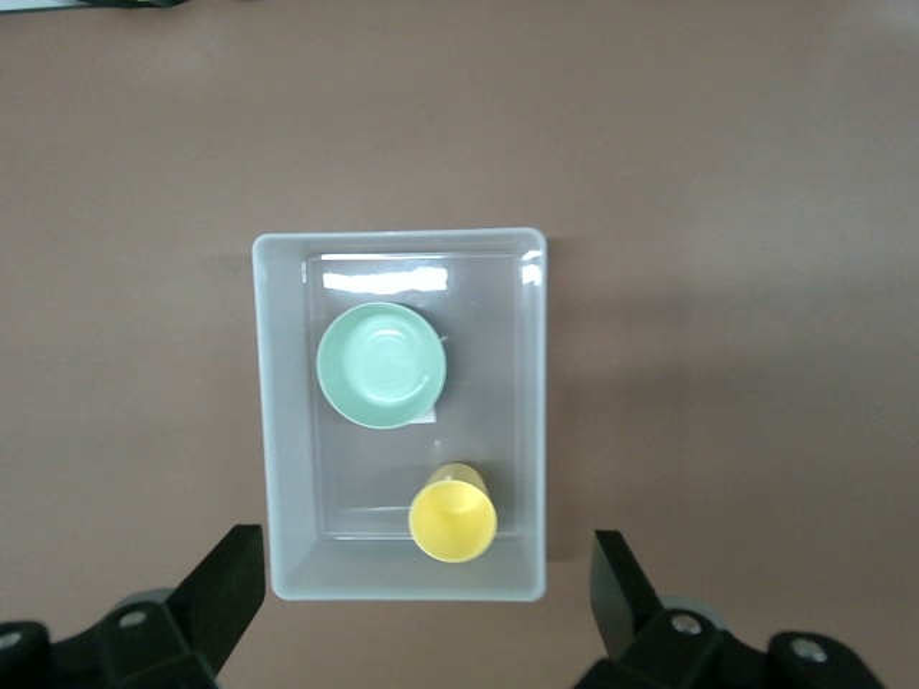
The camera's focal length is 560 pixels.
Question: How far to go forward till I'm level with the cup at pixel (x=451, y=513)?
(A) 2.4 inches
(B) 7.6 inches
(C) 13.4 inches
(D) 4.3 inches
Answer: C

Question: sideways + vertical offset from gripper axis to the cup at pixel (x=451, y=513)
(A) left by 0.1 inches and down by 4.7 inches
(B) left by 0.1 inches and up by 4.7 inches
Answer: A

